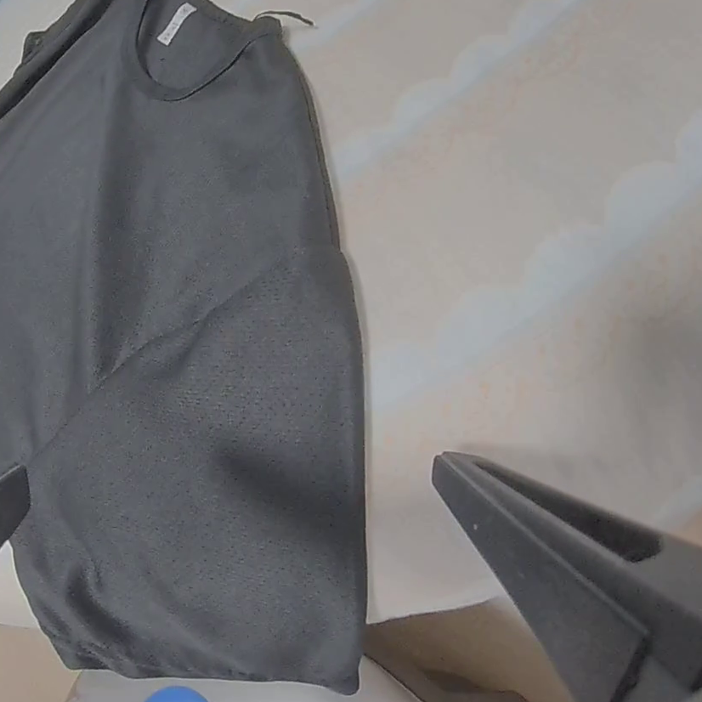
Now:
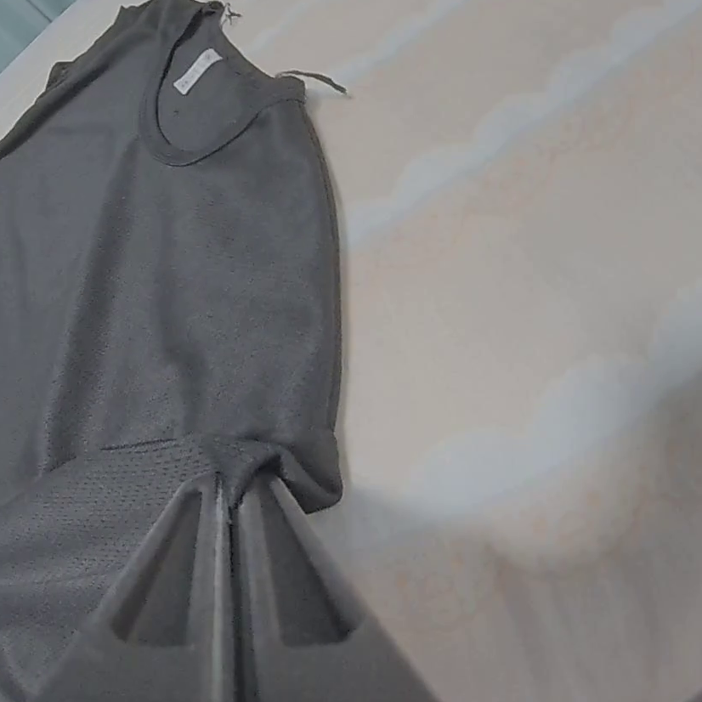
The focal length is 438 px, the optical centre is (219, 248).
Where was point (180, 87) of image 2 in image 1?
[163, 40]
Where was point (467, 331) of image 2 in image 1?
[463, 220]
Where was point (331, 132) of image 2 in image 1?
[327, 75]
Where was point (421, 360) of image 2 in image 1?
[430, 246]
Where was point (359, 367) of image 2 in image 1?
[380, 258]
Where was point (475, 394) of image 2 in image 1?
[475, 265]
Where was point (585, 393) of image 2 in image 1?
[559, 254]
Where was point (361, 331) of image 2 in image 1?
[378, 230]
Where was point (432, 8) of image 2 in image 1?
out of view
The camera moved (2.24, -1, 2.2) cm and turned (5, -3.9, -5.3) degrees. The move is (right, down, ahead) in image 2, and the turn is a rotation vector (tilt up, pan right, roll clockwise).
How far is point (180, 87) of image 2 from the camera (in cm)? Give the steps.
In image 1: (163, 40)
Lens distortion: too large to triangulate
Depth ~ 25.0 cm
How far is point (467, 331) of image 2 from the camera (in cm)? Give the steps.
In image 1: (463, 220)
Lens distortion: too large to triangulate
Depth ~ 9.1 cm
